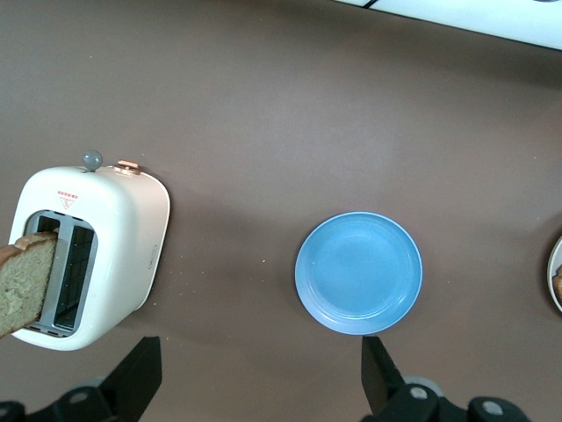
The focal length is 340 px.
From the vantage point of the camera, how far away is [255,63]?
52.4 centimetres

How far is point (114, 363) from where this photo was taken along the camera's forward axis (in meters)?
0.59

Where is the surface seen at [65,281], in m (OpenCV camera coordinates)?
(-0.267, 0.082, 0.412)

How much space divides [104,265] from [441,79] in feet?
1.78

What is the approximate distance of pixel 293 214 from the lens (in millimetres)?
550

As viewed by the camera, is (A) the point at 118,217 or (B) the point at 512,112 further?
(B) the point at 512,112

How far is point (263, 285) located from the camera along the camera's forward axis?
565 millimetres

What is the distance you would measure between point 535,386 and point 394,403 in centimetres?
66.1

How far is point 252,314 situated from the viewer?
57.1 cm

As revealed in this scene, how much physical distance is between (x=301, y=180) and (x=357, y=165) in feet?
0.30

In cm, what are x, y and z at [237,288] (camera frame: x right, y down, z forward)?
(-7.7, 12.3, 56.6)

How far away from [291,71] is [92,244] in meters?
0.37

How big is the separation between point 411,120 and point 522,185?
8.15 inches

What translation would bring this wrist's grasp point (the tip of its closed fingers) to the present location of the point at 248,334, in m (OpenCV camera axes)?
(-0.049, 0.141, 0.411)

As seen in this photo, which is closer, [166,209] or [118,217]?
[118,217]

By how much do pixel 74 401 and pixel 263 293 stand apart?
0.47 m

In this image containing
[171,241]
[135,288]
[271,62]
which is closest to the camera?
[135,288]

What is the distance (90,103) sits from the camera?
536 millimetres

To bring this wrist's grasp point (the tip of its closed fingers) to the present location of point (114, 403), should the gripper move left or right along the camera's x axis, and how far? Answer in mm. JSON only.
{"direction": "left", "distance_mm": 46}

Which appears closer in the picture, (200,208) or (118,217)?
(118,217)

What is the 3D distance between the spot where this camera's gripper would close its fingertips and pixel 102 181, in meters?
0.33

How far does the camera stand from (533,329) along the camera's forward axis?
565 mm

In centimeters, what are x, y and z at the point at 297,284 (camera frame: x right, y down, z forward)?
(2.1, 11.1, 54.3)

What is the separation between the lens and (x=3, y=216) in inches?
22.07

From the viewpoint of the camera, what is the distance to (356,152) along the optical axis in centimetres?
53.7

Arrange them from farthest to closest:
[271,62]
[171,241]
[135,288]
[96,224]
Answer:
1. [171,241]
2. [271,62]
3. [135,288]
4. [96,224]

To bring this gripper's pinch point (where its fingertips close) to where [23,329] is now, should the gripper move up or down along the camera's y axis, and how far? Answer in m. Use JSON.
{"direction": "down", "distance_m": 0.074}
